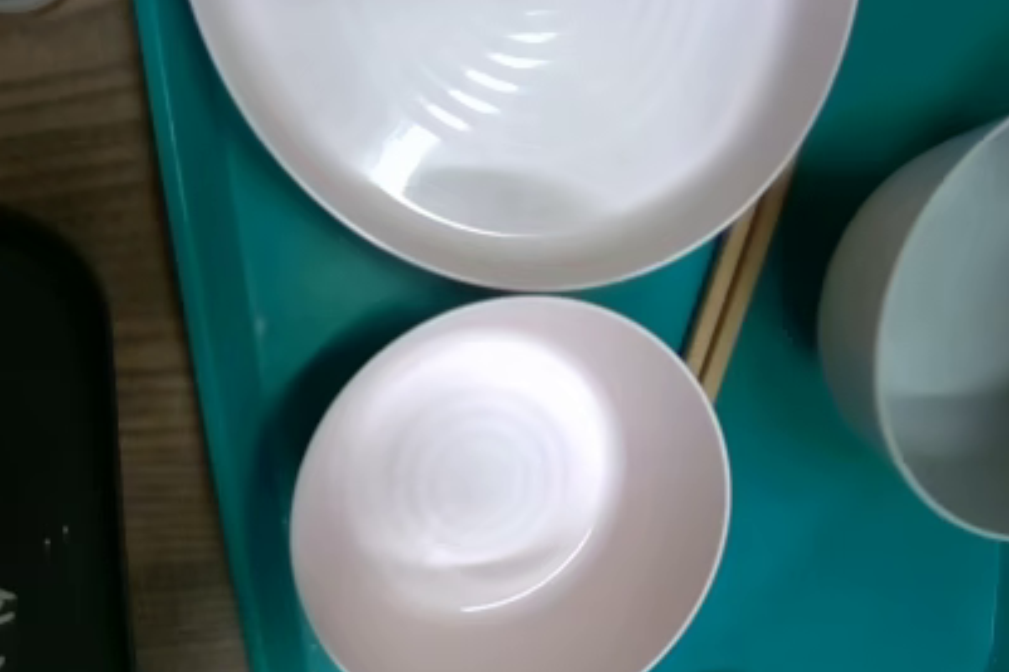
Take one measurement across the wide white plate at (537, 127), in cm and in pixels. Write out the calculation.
Physical size ~ 15.3 cm
Edges: (260, 135), (801, 135)
Size in the image = 801 - 260 = 541 px
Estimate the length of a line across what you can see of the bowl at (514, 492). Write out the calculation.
Physical size ~ 11.8 cm
Edges: (293, 514), (728, 514)
Size in the image = 728 - 293 = 435 px
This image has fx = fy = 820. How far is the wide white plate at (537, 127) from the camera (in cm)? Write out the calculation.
Depth = focal length * physical size / size in the image = 820 * 15.3 / 541 = 23.2 cm
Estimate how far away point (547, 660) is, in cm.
24.5
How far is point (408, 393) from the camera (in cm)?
23.3
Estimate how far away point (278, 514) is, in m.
0.243
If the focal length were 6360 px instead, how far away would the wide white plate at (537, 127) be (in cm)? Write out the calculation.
Depth = focal length * physical size / size in the image = 6360 * 15.3 / 541 = 179.9 cm
